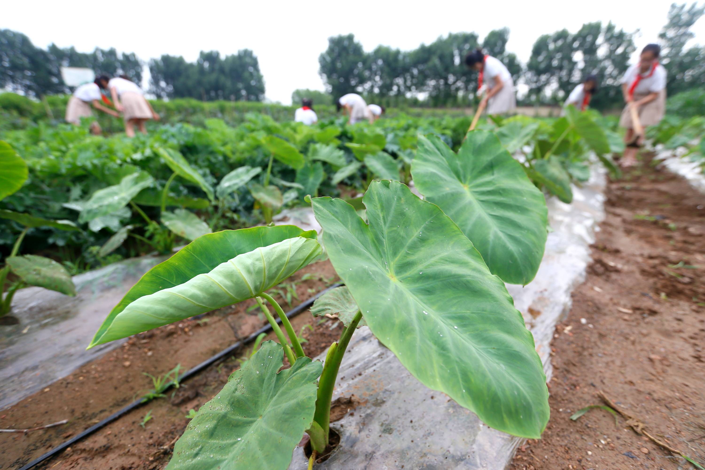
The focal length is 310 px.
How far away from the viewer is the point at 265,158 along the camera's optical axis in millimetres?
2678

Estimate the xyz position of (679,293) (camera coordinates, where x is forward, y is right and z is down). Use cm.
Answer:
(163, 175, 32)

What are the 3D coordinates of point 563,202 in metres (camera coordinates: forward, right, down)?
(2.72, 1.88, -0.29)

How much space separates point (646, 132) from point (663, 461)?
28.0 feet

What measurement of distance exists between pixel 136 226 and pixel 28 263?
673 millimetres

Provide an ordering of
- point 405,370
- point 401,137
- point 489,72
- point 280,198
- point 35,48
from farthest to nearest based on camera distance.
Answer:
1. point 35,48
2. point 489,72
3. point 401,137
4. point 280,198
5. point 405,370

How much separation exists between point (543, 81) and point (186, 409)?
44614mm

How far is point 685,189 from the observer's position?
3.57 meters

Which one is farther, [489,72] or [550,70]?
[550,70]

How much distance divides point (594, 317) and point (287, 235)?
62.7 inches

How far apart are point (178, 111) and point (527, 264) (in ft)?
47.7

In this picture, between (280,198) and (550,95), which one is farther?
(550,95)

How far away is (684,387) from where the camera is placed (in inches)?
41.3

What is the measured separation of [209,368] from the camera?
1274 millimetres

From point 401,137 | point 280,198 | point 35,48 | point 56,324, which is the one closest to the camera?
point 56,324

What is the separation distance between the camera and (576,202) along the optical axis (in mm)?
3012

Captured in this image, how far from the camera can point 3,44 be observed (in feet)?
98.4

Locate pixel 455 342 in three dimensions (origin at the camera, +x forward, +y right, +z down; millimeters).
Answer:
(626, 212, 220)

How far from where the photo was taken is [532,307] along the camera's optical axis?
149 centimetres

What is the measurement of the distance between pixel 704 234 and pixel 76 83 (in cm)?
1021

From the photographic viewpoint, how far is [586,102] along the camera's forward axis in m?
5.85

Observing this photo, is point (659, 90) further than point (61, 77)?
No

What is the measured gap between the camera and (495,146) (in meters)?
1.37
